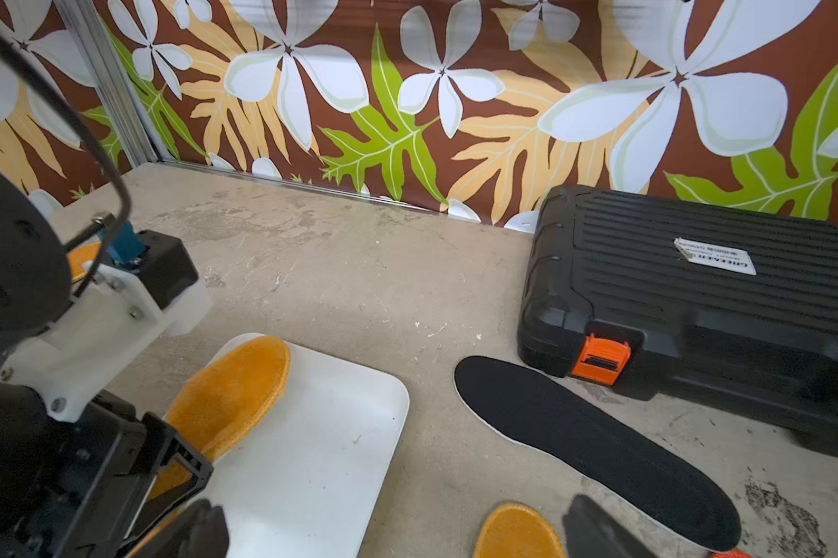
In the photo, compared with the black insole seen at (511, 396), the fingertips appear lower.
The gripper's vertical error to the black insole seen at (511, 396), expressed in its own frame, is 13.1 cm down.
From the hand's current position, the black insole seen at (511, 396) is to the right.
